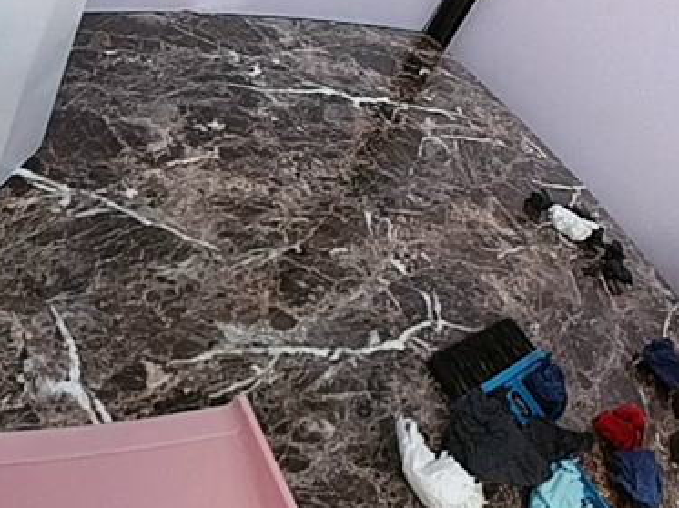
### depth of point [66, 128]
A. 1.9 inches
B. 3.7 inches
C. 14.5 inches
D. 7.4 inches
C

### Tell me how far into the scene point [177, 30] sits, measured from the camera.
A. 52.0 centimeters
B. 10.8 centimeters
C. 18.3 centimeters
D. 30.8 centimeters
A

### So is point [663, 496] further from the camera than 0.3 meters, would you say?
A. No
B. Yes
B

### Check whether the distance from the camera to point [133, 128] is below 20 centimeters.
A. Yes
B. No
B

